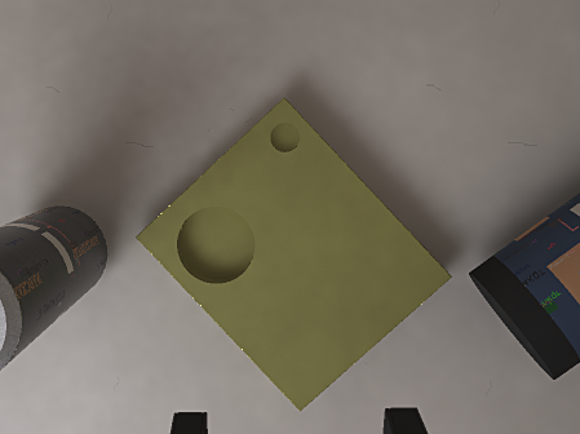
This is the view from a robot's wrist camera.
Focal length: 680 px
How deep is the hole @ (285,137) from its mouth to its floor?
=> 3 millimeters
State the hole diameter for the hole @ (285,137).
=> 16 millimeters
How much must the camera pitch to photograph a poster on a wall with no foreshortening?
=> 81°
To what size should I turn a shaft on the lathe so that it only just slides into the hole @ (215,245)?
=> 42 millimeters
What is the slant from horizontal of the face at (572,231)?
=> 57°
